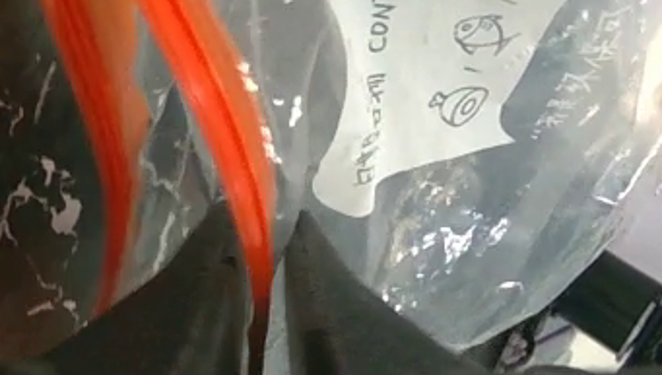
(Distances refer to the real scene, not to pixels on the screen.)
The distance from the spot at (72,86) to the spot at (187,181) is 3.3 centimeters.
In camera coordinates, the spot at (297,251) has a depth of 11.5 centimeters.
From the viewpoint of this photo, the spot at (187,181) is 14.3 centimeters away.
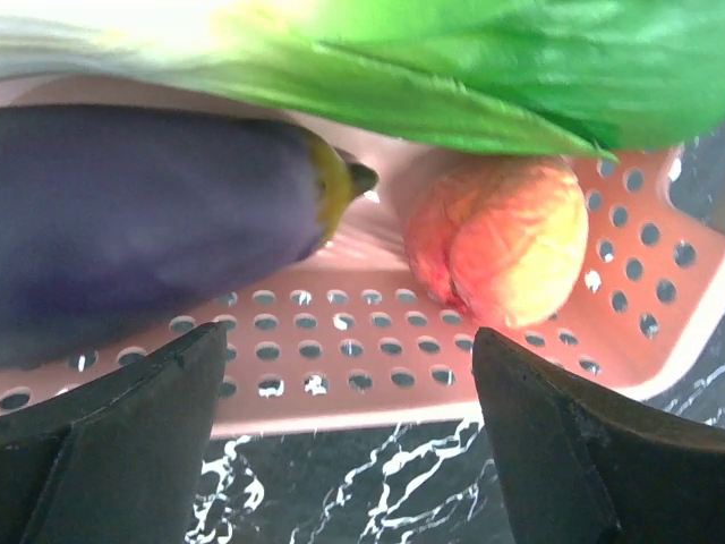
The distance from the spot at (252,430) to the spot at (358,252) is 9.3 centimeters.
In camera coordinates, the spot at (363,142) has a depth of 18.8 centimeters.
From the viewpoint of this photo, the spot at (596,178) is 20.2 centimeters away.
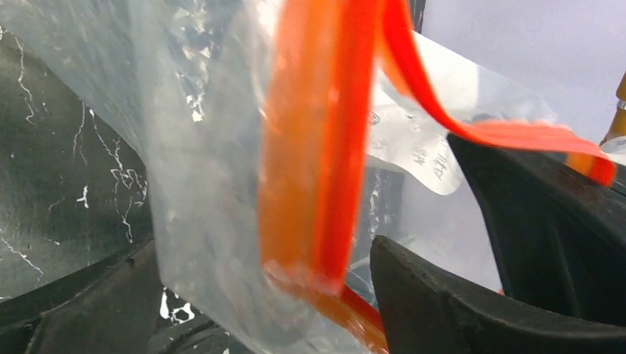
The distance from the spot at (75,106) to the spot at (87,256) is 10.9 centimeters.
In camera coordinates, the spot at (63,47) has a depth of 24.6 centimeters.
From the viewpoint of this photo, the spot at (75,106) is 25.7 centimeters away.
